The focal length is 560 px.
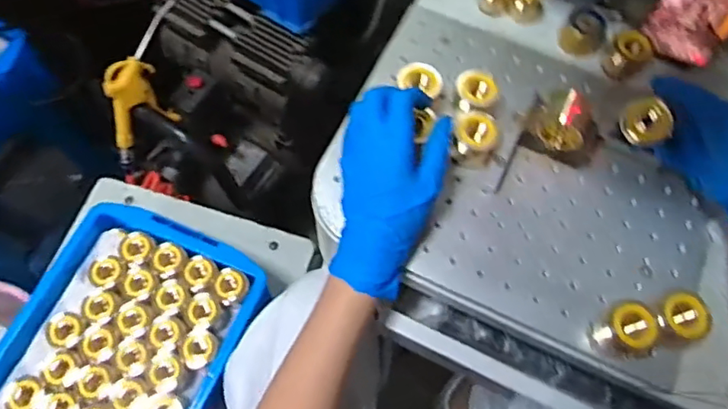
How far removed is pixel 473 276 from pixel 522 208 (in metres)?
0.080

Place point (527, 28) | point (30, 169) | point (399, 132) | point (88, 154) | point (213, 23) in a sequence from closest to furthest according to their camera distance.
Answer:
point (399, 132) < point (527, 28) < point (213, 23) < point (88, 154) < point (30, 169)

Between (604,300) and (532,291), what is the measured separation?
0.059 m

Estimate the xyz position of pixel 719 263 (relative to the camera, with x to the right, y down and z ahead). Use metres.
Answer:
(0.310, 0.052, 0.489)

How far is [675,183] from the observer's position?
0.518m

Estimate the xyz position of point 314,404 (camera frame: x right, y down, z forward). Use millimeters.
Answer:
(-36, 146, 409)

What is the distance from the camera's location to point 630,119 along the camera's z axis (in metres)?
0.476

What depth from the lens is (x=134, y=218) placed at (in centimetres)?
69.4

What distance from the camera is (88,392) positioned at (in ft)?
2.010

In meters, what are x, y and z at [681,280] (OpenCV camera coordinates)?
(0.273, 0.065, 0.482)

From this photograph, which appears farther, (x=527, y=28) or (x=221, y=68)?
(x=221, y=68)

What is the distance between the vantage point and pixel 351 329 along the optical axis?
0.431 metres

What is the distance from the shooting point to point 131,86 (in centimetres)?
76.7

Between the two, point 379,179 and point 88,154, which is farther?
point 88,154

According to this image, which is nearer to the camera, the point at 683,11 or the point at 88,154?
the point at 683,11

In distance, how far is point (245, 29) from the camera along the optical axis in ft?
2.849

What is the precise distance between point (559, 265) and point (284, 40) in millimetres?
560

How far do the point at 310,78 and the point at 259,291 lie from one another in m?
0.338

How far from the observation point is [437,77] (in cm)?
51.3

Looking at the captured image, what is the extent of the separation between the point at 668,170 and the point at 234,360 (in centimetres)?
47.8

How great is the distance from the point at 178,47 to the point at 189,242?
0.423 meters

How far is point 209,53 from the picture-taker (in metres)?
0.929

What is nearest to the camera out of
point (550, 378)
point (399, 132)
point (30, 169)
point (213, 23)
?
point (399, 132)
